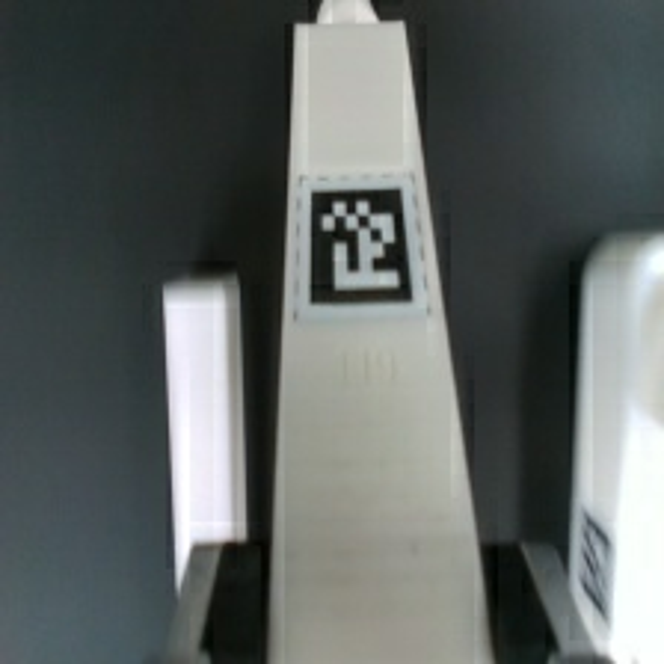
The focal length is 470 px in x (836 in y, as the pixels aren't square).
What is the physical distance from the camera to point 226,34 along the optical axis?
7.16 inches

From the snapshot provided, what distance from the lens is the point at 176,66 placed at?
0.18m

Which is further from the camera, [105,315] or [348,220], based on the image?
[105,315]

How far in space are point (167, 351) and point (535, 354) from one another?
0.480ft

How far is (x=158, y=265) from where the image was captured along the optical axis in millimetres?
188

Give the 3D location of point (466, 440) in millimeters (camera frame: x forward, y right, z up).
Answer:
(200, 55, -27)

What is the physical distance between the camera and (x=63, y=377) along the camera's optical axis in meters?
0.19

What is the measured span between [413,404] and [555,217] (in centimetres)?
14.0

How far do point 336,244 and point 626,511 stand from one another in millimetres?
146

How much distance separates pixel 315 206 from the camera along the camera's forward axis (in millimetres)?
98

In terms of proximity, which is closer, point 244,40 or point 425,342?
point 425,342

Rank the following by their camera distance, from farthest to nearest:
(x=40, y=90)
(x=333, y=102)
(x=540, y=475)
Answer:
(x=540, y=475) > (x=40, y=90) > (x=333, y=102)

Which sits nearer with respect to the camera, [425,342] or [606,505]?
[425,342]

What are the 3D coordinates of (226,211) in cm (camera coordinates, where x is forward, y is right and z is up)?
(18.7, -4.4, 2.6)

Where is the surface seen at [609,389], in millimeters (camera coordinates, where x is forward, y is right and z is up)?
(183, 106, -14)

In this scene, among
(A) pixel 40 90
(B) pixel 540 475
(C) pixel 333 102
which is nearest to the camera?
(C) pixel 333 102

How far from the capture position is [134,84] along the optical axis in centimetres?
18.2

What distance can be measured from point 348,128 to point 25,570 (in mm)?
179

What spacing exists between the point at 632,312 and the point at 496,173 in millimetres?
57

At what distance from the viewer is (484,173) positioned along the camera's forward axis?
0.19m

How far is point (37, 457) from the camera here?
0.19m

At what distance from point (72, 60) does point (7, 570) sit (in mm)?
121

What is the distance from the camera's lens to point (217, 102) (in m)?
0.18
